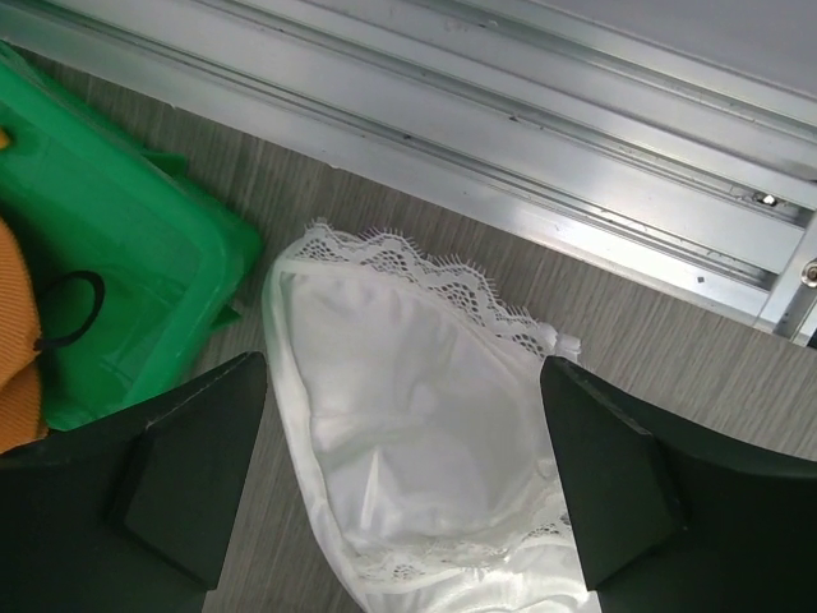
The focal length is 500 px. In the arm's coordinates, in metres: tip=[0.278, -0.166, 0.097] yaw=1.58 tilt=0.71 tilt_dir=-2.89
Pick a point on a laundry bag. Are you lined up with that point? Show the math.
Laundry bag: at (406, 370)
Spot straight below the gripper: (432, 323)
Error right in the picture ≈ -0.011 m
Error up in the picture ≈ -0.022 m
Picture right, in the arm's axes = (cos(yaw), sin(yaw)) = (cos(1.58), sin(1.58)) = (-0.009, 1.000)
Picture up, in the arm's axes = (-sin(yaw), cos(yaw)) = (-1.000, -0.009)
Move = error right × picture right + error up × picture up = -0.011 × (-0.009, 1.000) + (-0.022) × (-1.000, -0.009) = (0.022, -0.011) m
New position = tip + move = (0.278, -0.166) + (0.022, -0.011) = (0.300, -0.177) m
Length of the move = √(0.022² + (-0.011)²) = 0.025 m
Lined up (within 0.02 m)? 0.025 ≥ 0.02, so no
